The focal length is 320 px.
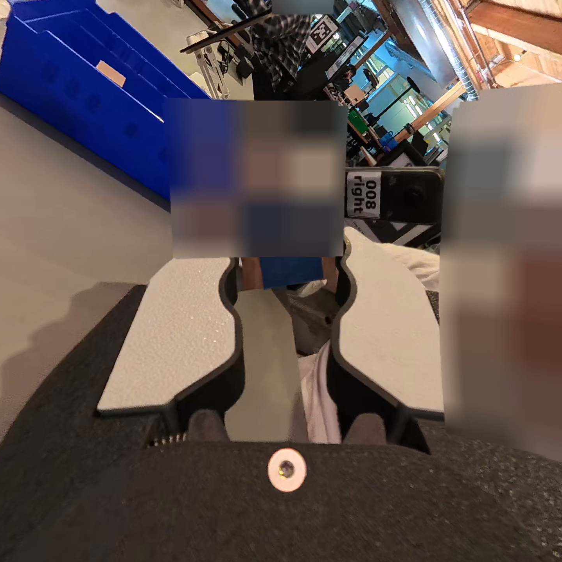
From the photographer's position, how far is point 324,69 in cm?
194.6

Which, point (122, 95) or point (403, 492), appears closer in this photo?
point (403, 492)

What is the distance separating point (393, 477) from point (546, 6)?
5927 mm

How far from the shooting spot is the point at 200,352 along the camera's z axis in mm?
75

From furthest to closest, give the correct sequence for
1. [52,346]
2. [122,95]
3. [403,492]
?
[122,95] > [52,346] > [403,492]

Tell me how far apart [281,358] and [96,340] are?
15.74 inches

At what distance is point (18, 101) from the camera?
1.158ft

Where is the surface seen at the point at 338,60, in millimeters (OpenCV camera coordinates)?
(338, -1307, 1729)

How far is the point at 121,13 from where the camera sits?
78.8 cm

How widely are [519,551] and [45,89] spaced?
48.9cm

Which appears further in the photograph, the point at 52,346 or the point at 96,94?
the point at 96,94

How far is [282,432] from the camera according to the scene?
39.4 centimetres

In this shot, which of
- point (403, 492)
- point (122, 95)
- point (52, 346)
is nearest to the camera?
point (403, 492)

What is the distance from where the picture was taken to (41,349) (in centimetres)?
25.7

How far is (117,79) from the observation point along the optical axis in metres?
0.459

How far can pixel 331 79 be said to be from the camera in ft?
5.730

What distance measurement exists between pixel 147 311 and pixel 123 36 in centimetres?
57.9

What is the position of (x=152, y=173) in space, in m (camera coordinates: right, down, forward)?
(-0.176, -0.149, 0.422)

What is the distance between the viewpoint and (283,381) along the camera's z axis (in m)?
0.441

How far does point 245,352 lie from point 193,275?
1.090 ft

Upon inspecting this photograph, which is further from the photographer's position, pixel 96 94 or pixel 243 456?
pixel 96 94

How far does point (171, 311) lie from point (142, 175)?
407mm

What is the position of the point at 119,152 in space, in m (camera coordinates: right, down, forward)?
(-0.209, -0.168, 0.400)
